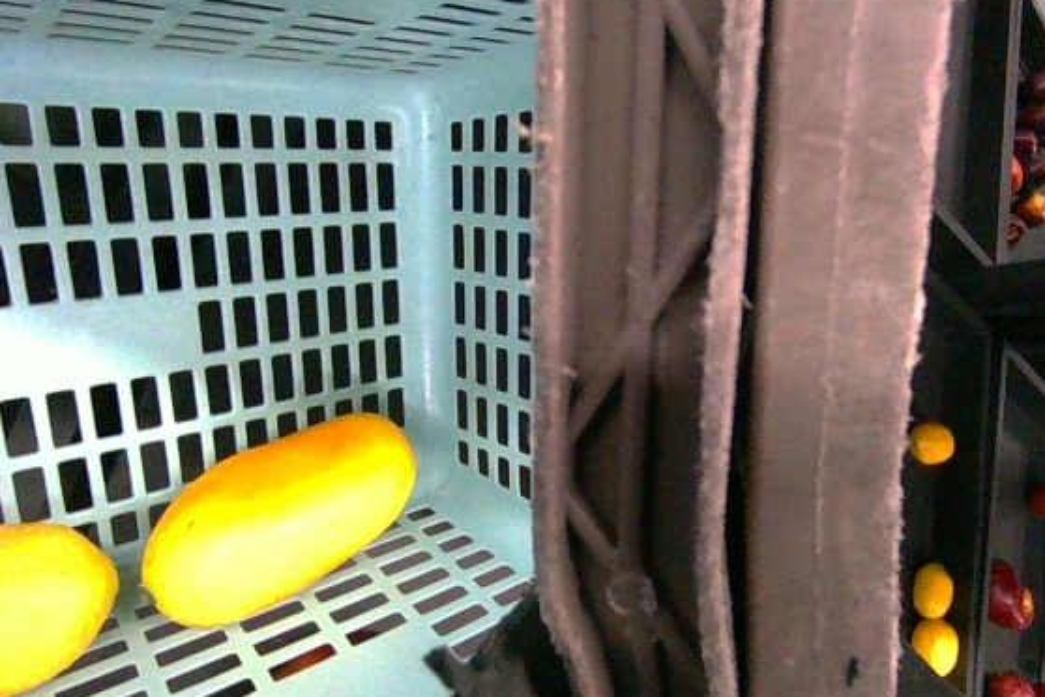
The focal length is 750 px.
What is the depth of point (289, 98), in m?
0.297
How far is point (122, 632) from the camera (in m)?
0.275
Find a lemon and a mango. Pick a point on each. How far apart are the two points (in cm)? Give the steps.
Lemon: at (42, 602), depth ~ 24.6 cm
Mango: at (281, 514), depth ~ 28.3 cm
Gap in the image plane ~ 6.8 cm
Depth gap = 28.3 - 24.6 = 3.7 cm
Straight-line distance = sqrt(gap in the image plane**2 + depth gap**2) = sqrt(6.8**2 + 3.7**2) = 7.7 cm
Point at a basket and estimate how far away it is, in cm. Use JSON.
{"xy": [225, 10], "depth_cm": 22.1}
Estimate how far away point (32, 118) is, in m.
0.242
